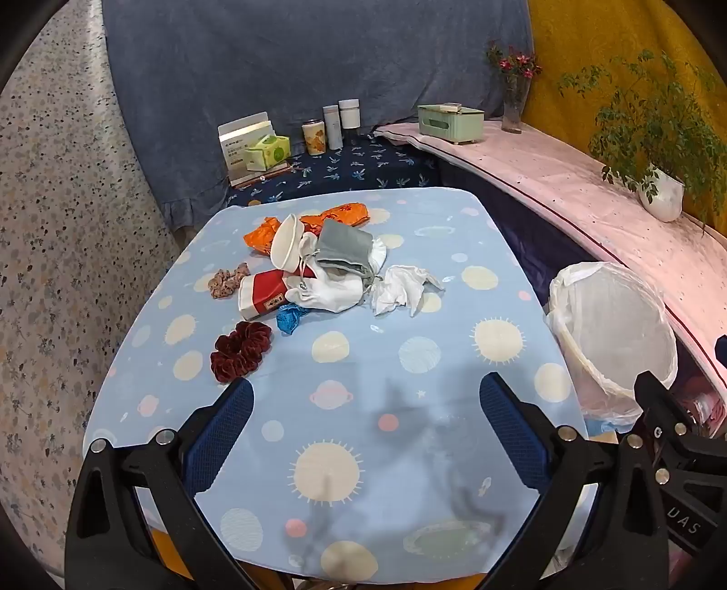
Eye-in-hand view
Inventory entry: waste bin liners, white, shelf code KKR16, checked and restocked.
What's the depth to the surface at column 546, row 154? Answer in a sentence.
The distance from the camera to the surface at column 546, row 154 is 71.5 centimetres.
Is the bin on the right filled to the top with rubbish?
No, the bin looks empty inside its white liner.
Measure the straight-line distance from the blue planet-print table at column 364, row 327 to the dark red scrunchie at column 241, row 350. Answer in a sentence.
In the real scene, the blue planet-print table at column 364, row 327 and the dark red scrunchie at column 241, row 350 are separated by 14.9 centimetres, point to point.
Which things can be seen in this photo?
There are scrunchies, crumpled cloths and wrappers on a table, a lined waste bin, a potted plant, a vase of flowers, a green box and some containers at the back.
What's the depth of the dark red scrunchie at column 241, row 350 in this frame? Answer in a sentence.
The distance from the camera to the dark red scrunchie at column 241, row 350 is 30.0 centimetres.
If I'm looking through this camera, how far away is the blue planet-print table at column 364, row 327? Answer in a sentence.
The camera depth at the blue planet-print table at column 364, row 327 is 33.4 centimetres.
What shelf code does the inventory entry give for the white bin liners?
The shelf code given is KKR16.
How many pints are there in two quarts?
Four pints
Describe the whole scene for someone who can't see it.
A light blue table with a space-themed print holds a small heap of cloths, packaging and scrunchies, with the black jaws of a gripper reaching in from the front. To the right are a bin with a white liner and a pink-covered ledge with plants. Grey-blue and mustard-coloured fabric hangs behind it all.
